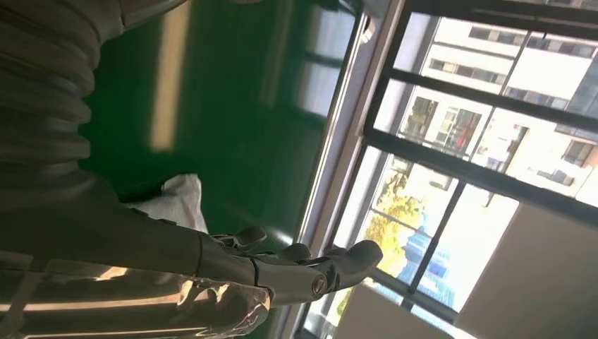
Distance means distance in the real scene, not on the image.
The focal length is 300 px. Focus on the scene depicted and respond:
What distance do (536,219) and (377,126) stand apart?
115.9cm

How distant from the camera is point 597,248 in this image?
5.268ft

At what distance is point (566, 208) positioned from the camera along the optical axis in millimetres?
1659

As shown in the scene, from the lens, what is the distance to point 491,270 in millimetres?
1869

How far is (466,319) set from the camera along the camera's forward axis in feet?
6.311

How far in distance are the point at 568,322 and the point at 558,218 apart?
572mm

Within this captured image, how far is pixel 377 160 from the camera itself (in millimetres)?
2438

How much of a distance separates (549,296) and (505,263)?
0.257 metres

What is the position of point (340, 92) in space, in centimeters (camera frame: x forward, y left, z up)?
(71.0, -9.9, 19.0)

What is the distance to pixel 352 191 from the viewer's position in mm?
2498

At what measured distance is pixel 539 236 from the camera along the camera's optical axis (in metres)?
1.747

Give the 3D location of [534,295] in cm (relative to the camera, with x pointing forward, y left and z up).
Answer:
(175.2, -137.7, -71.2)

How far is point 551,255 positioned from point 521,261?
0.486 ft

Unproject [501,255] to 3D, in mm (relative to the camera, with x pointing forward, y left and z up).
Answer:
(1849, -1252, -503)

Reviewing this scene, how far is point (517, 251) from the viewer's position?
1.805 m

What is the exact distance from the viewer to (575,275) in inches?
65.17
